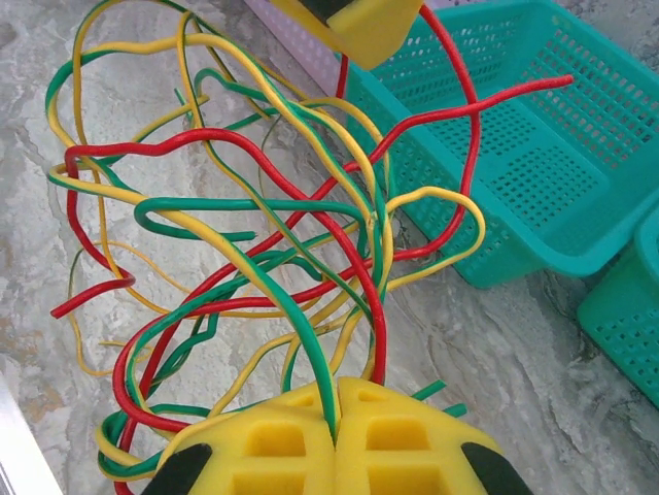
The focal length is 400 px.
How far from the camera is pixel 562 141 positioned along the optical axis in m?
0.50

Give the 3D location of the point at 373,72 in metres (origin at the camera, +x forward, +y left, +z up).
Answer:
(0.368, -0.039, 0.161)

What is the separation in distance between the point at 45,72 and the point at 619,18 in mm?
647

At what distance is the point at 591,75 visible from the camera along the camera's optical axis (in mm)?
467

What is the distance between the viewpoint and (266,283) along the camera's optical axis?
78 millimetres

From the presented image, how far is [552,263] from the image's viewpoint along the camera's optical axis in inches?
9.43

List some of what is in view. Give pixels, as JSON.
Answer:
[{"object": "cables", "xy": [268, 237]}]

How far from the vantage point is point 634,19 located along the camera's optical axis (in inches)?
19.21

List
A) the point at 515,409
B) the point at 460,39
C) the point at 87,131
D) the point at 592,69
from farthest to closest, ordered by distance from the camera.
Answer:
the point at 592,69, the point at 460,39, the point at 87,131, the point at 515,409

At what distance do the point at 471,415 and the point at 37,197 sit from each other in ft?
1.17

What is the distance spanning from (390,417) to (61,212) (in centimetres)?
30.9

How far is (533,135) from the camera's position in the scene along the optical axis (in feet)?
1.63

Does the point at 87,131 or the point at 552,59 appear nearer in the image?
the point at 87,131

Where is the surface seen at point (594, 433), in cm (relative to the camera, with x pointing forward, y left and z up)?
(30.3, -20.1, -14.1)

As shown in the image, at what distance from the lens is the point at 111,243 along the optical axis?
289mm

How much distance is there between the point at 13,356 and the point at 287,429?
9.74 inches

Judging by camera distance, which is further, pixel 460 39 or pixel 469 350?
pixel 460 39

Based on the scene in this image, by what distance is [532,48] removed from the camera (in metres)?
0.50
